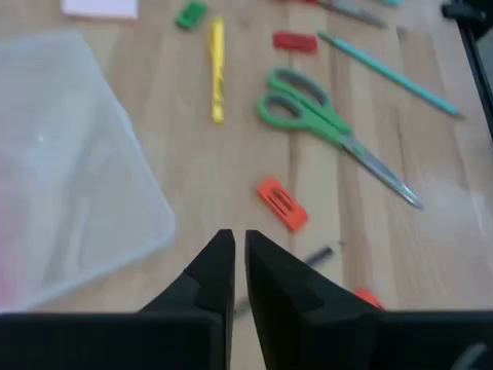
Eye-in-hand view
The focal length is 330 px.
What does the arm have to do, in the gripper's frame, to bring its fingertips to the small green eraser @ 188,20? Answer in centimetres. Looks like 3.5 centimeters to the left, 10.4 centimeters up and 30.4 centimeters forward.
